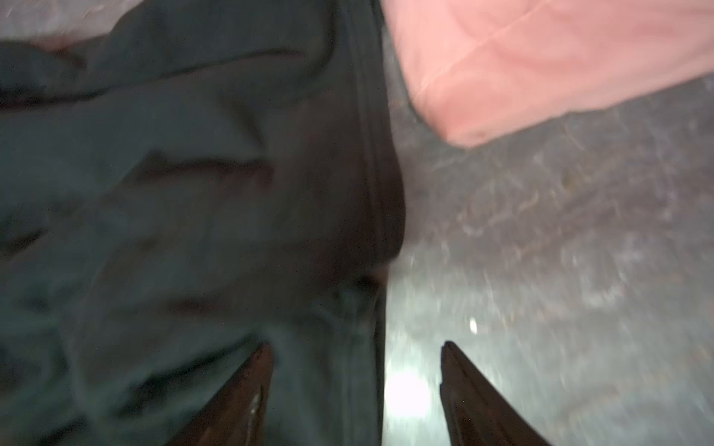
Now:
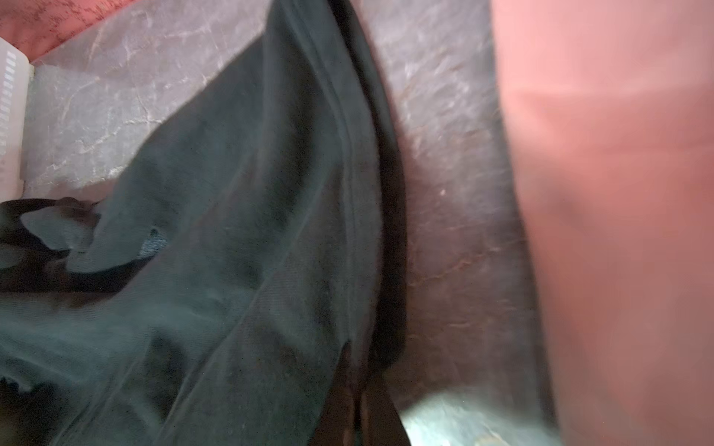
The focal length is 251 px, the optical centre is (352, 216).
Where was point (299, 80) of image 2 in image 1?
out of view
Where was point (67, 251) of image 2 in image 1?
out of view
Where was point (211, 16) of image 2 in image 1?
out of view
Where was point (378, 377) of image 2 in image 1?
on the gripper
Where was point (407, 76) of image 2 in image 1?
out of view
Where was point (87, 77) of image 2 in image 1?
out of view
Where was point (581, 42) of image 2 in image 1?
out of view
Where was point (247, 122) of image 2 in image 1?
out of view
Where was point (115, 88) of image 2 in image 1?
out of view
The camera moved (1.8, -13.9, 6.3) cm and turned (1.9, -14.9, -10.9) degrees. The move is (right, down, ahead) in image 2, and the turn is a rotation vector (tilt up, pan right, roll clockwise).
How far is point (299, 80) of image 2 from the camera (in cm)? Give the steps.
Same point in image 1: out of view, so can't triangulate
Depth ≈ 13.6 cm
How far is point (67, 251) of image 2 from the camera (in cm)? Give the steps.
Same point in image 1: out of view, so can't triangulate
Depth ≈ 21.3 cm
